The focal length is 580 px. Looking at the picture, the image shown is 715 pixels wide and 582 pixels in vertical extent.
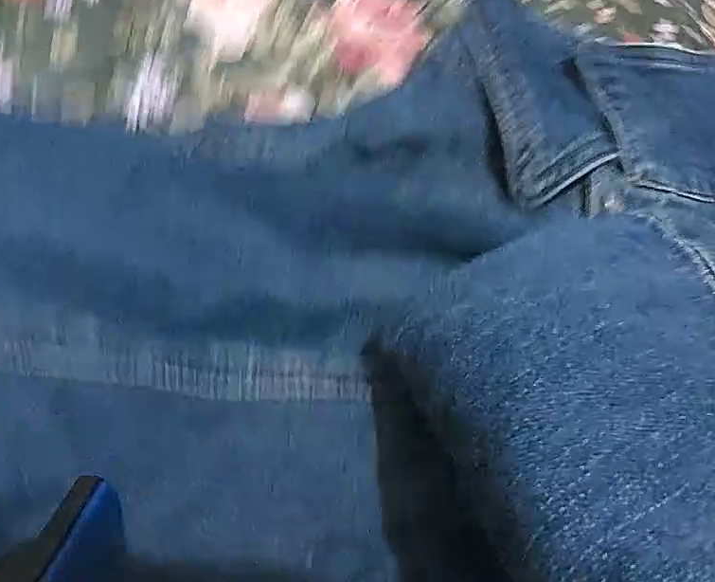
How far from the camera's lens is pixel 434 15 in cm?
26.4

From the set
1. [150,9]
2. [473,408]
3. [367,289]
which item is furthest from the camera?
[150,9]

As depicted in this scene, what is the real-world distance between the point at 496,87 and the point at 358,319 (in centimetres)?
11.4

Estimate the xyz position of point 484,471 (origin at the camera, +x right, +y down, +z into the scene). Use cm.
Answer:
(3.0, 4.1, 12.8)

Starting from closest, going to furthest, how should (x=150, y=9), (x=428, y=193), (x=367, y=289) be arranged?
1. (x=367, y=289)
2. (x=428, y=193)
3. (x=150, y=9)

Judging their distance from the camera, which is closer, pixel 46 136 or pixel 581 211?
pixel 46 136

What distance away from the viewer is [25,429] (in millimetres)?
132

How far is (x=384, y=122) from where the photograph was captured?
0.214 m

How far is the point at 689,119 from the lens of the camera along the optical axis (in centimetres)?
25.0

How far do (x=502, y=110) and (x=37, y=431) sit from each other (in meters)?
0.198

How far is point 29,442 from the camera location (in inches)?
5.16

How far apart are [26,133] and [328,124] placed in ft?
0.361

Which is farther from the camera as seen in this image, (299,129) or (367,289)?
(299,129)

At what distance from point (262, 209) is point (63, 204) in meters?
0.064

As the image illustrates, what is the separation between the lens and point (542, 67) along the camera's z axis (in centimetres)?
23.1

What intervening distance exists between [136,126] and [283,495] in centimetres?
16.2

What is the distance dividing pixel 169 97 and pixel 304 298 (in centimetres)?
12.2

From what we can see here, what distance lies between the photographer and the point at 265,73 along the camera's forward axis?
9.69 inches

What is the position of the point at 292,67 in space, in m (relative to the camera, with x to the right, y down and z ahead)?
(-0.028, -0.101, 0.249)

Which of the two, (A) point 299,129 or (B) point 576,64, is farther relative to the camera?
(B) point 576,64

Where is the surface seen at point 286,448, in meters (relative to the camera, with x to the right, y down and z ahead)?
(-0.020, 0.044, 0.158)

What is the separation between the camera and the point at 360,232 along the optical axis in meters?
0.195

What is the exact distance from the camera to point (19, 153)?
0.525 feet
